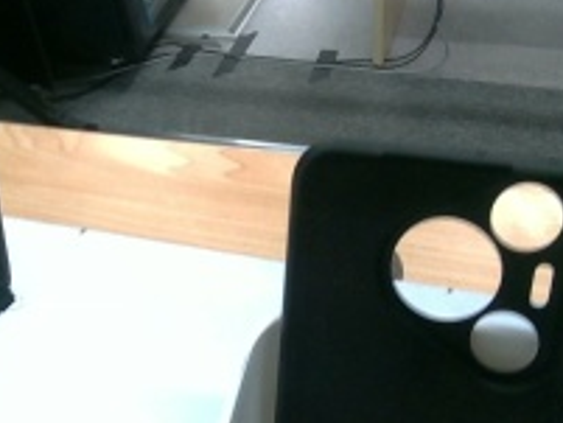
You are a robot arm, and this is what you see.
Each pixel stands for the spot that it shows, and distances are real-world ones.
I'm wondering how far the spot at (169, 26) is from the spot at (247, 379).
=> Approx. 1729 mm.
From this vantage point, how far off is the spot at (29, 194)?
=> Approx. 400 mm.
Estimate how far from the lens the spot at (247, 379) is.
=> Approx. 173 mm.
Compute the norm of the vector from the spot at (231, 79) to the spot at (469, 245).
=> Approx. 1305 mm.
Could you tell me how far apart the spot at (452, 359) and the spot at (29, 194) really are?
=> Approx. 322 mm.
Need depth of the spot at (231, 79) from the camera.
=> Approx. 1559 mm.
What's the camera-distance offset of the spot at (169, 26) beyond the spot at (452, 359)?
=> Approx. 1599 mm.
